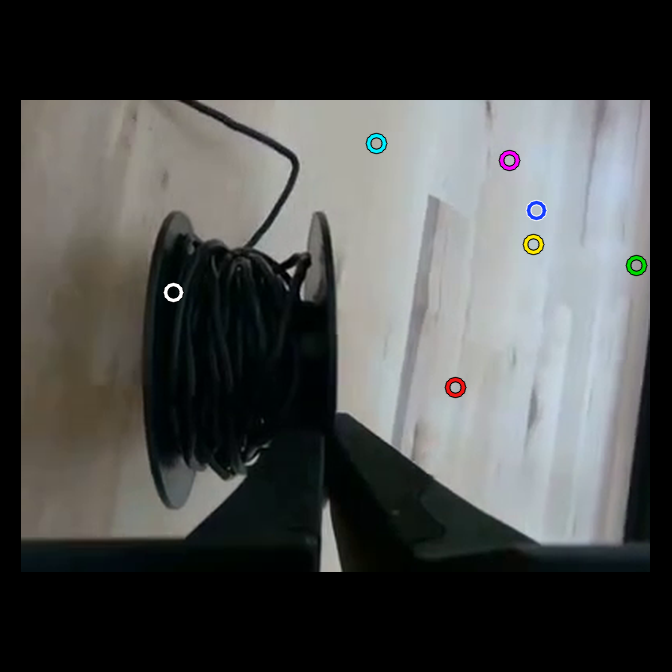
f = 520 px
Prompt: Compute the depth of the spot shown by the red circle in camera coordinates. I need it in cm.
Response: 25.4

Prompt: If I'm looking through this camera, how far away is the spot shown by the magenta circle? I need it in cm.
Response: 28.1

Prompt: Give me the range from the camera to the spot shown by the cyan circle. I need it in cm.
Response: 20.2

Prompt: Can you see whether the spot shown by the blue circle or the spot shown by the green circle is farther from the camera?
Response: spot shown by the green circle

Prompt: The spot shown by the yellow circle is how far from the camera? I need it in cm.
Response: 30.7

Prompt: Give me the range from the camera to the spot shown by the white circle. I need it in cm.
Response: 9.9

